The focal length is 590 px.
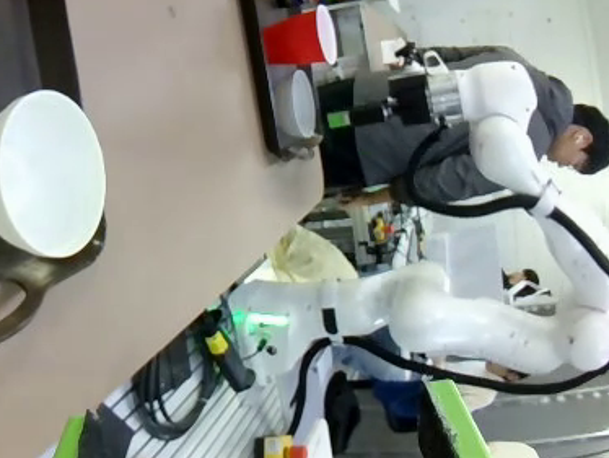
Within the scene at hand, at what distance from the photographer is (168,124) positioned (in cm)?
64.0

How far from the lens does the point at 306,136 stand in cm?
109.2

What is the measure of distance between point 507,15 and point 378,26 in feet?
7.596

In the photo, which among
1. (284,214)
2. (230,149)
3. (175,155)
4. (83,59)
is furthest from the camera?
(284,214)

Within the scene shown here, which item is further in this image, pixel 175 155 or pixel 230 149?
pixel 230 149

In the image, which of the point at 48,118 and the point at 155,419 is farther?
the point at 155,419

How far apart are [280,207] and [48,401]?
0.599 meters

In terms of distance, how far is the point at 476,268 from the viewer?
3091 millimetres

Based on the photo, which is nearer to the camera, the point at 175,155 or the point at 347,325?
the point at 175,155

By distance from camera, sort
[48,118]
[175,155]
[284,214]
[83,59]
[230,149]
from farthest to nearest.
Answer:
1. [284,214]
2. [230,149]
3. [175,155]
4. [83,59]
5. [48,118]

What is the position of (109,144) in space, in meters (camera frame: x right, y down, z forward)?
(-0.182, -0.079, 0.530)

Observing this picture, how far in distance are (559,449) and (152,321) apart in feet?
14.013

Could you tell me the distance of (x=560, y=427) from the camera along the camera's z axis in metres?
4.114

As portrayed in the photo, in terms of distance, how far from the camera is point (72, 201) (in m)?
0.392

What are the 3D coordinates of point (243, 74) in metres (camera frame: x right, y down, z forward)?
(-0.090, -0.233, 0.867)

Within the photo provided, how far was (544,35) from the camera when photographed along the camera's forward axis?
4413 millimetres

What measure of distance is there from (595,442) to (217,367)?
4006 mm

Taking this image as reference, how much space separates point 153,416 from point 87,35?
55.2 centimetres

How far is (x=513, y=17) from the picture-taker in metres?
4.438

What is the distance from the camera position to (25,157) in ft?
1.178

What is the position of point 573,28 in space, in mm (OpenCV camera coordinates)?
(2256, -1578, 4327)

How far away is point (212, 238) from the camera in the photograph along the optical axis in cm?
72.5

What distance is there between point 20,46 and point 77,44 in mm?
84
